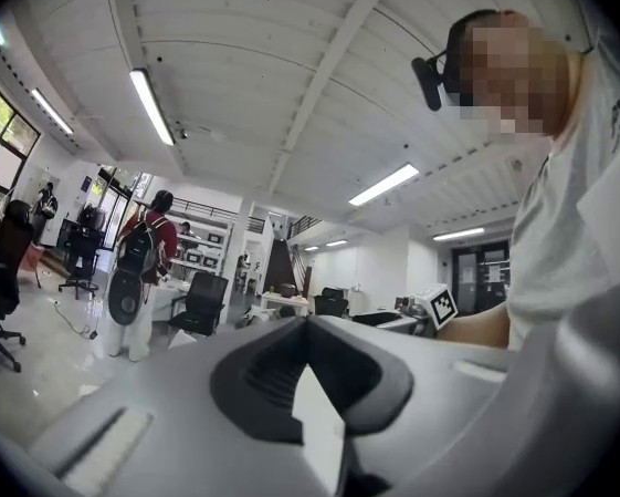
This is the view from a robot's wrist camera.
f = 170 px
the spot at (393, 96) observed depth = 1.16 meters
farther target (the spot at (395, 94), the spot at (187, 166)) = the spot at (187, 166)
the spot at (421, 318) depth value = 0.28 meters
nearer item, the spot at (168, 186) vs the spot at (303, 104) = the spot at (303, 104)
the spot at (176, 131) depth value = 1.78 meters
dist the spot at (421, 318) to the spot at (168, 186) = 10.00 meters
